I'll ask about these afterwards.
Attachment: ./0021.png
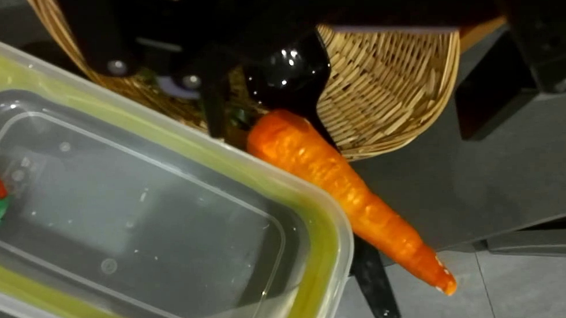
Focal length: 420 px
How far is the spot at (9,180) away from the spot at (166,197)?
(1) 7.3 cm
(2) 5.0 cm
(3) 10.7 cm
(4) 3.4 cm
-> 3
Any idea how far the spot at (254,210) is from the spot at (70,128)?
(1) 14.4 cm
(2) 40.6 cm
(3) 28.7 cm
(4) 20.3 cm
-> 1
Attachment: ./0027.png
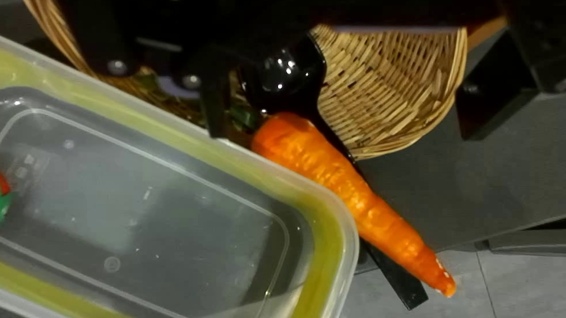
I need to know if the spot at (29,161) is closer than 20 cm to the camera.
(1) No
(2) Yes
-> 1
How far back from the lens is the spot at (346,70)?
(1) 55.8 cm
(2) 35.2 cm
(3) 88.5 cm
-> 2
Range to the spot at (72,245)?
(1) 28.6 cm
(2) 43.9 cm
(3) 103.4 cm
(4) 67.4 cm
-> 1
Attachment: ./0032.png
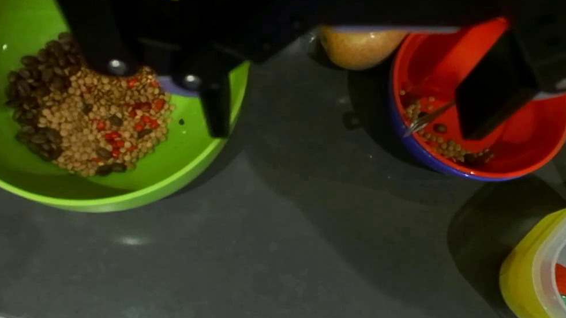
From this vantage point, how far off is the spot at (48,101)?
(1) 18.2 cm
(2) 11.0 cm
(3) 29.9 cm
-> 3
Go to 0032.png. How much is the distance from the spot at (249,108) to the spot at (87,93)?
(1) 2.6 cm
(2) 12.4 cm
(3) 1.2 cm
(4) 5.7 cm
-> 2
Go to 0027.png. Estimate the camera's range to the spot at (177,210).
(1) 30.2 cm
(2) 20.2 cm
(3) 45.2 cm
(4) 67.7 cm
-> 1
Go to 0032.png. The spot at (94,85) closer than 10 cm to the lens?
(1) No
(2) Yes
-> 1
